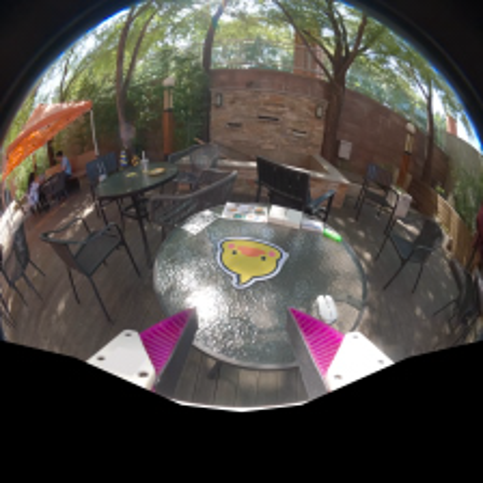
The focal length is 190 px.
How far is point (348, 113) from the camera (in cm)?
315.2
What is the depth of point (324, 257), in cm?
67.9
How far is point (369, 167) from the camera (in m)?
2.230
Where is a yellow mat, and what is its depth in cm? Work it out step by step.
Position in the image: (251, 261)
Opposite edges: (218, 263), (283, 263)
Size in the image = 283 − 218 = 65 px
Actual size ≈ 22.3 cm
Depth = focal length × actual size ÷ size in the image = 190 × 22.3 ÷ 65 = 65.2 cm
